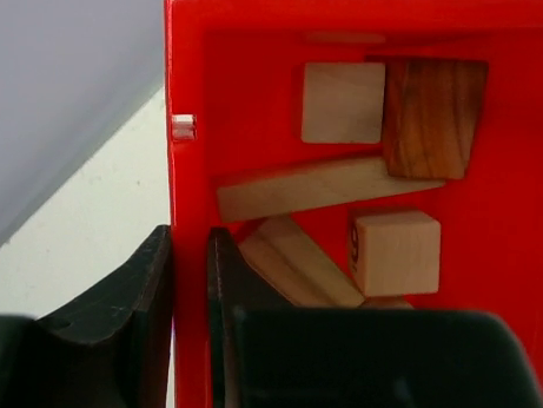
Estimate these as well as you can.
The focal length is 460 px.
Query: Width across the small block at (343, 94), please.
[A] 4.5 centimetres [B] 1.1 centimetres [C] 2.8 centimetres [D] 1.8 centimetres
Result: C
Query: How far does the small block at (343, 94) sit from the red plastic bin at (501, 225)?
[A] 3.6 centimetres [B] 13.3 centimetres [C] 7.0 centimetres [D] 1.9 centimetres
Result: C
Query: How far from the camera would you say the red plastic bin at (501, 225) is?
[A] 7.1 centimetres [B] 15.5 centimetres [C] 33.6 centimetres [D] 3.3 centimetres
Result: B
